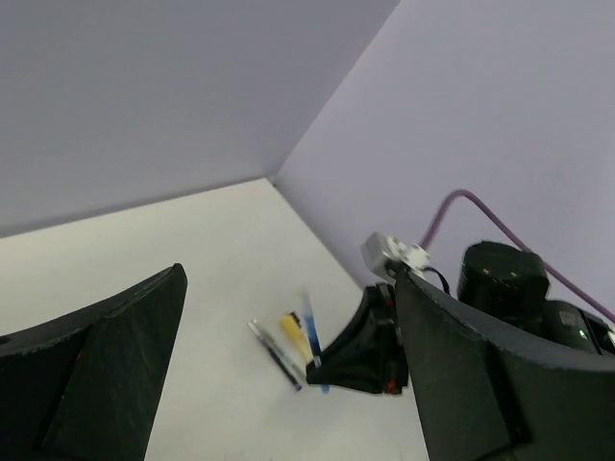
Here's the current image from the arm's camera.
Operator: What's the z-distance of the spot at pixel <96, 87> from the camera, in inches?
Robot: 17.2 inches.
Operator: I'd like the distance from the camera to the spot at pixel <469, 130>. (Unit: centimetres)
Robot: 71.6 centimetres.
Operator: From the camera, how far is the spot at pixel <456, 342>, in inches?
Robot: 3.5 inches.
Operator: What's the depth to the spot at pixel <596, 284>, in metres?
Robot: 0.670 metres.
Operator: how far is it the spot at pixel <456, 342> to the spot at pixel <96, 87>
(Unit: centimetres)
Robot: 48.9 centimetres.
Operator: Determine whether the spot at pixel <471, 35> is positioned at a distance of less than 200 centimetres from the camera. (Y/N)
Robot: Y.
